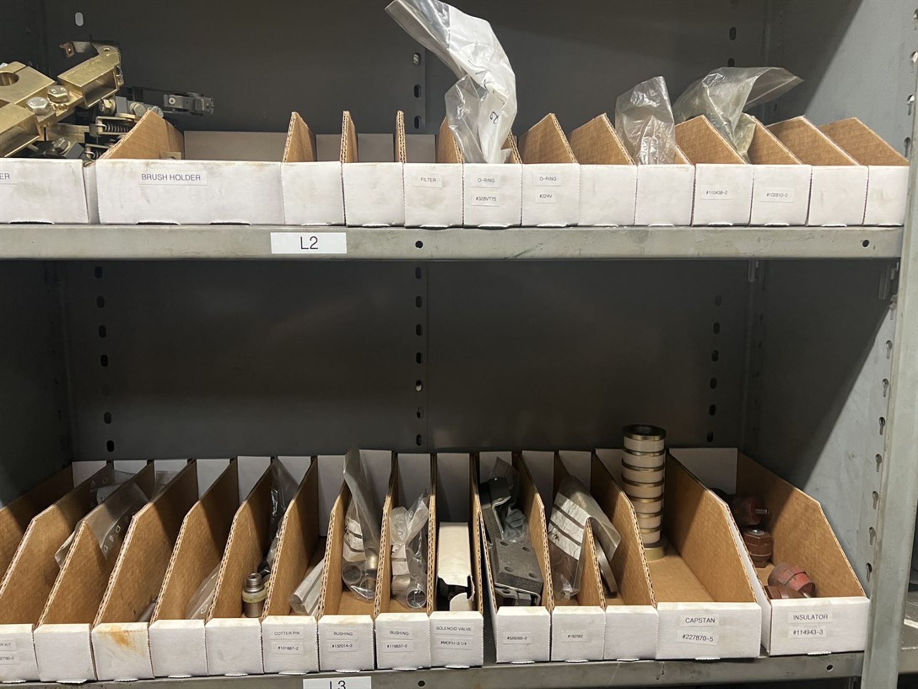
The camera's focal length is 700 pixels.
<question>Work out how far the cardboard divider located at (139, 581) is from the camera's viewpoint.</question>
<answer>78.3 cm.</answer>
<question>Work out how far the clear plastic bag located at (360, 531) is from the camera's viewpoint.</question>
<answer>88.2 cm.</answer>
<question>Work out how far the small metal part in bag located at (508, 552) is from the camera's viewpoint.</question>
<answer>82.4 cm.</answer>
<question>Work out how far the corrugated cardboard partition located at (199, 544) is from the camera's viewpoint.</question>
<answer>82.3 cm.</answer>
